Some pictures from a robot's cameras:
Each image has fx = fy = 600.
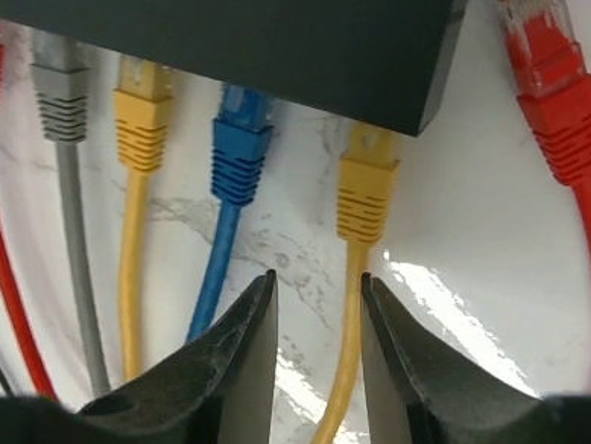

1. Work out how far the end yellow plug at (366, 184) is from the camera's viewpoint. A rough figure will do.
Approx. 6 in
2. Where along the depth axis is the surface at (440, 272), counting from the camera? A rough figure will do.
Approx. 6 in
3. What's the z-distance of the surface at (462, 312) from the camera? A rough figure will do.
Approx. 6 in
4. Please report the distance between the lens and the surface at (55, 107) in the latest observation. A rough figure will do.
Approx. 6 in
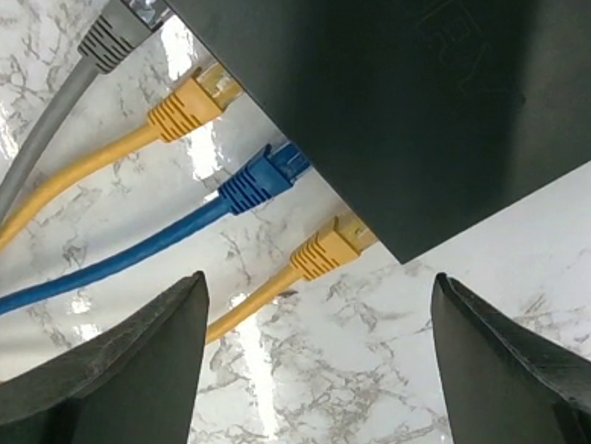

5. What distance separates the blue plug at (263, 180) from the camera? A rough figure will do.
Approx. 7 in
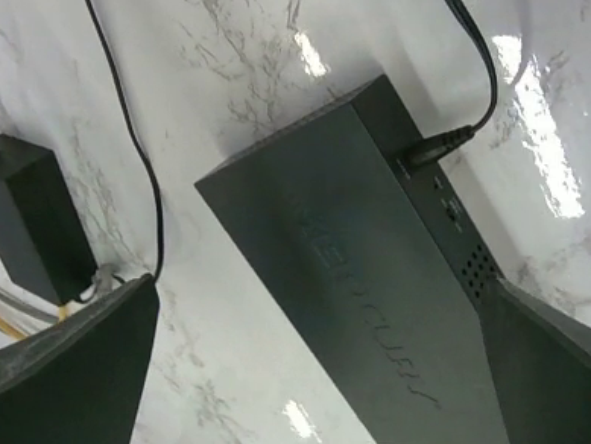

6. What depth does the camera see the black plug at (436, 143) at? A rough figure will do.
Approx. 7 in
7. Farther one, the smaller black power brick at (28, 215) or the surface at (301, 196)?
The smaller black power brick at (28, 215)
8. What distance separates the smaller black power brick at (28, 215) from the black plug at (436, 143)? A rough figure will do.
Approx. 11 in
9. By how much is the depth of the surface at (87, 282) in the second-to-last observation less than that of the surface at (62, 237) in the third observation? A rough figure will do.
7 in
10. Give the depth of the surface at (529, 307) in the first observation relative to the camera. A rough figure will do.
Approx. 6 in
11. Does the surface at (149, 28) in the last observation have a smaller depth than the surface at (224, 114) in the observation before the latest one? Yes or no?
No
